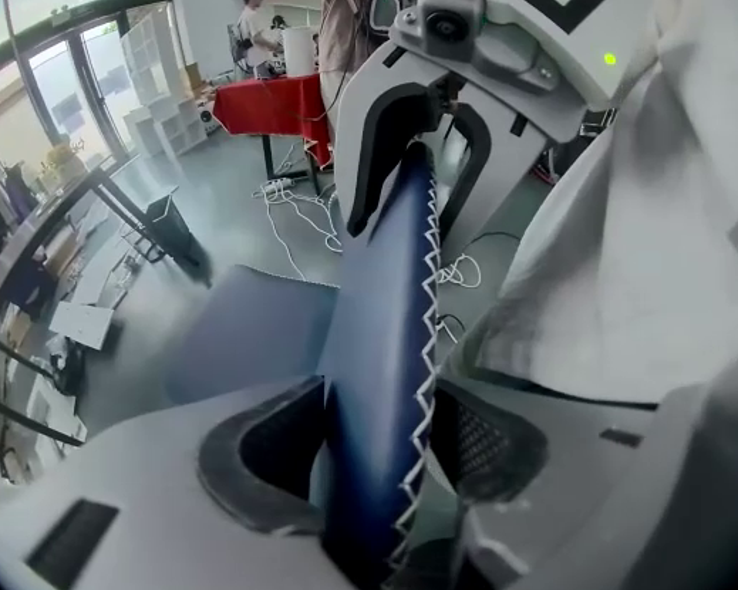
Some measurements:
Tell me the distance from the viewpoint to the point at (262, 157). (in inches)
approximately 67.9 in

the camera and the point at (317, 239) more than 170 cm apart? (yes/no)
no

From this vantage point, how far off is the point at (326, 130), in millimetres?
approximately 886 mm

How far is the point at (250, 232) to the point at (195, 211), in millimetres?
approximately 660 mm

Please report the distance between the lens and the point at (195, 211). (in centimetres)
approximately 133.0 cm

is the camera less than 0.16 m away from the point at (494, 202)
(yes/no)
yes

